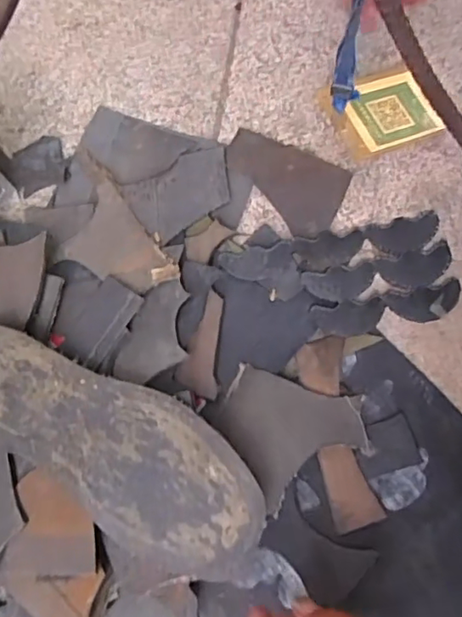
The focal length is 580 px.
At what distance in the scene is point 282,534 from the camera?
0.435m

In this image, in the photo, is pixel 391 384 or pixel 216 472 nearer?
pixel 216 472

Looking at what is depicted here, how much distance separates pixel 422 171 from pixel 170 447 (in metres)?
0.329

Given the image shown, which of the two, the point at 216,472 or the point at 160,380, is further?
the point at 160,380

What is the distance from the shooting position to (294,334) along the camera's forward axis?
0.488m

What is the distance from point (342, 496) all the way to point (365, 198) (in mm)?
257

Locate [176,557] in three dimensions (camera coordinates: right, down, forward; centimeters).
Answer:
(-3.9, 17.8, 42.4)

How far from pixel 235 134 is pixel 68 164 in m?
0.166

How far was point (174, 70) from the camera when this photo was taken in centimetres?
57.7

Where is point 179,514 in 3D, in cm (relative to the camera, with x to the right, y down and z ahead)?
(-3.7, 14.8, 42.8)

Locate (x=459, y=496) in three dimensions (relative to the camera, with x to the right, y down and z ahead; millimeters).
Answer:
(180, 146, 459)

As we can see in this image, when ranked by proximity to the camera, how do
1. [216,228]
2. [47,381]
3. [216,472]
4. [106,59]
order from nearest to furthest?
[216,472] → [47,381] → [216,228] → [106,59]

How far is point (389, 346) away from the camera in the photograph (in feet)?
1.605

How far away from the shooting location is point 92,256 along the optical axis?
51.6cm

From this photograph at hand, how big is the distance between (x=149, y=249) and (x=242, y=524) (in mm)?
237

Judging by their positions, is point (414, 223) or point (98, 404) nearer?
point (98, 404)

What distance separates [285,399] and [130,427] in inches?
4.89

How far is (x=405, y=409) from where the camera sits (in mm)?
472

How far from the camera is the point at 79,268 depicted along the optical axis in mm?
525

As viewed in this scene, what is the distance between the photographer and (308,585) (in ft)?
1.367

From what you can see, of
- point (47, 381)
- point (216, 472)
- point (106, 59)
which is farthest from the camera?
point (106, 59)

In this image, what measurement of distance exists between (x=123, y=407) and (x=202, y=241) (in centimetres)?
16.0

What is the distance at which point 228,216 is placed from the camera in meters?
0.525
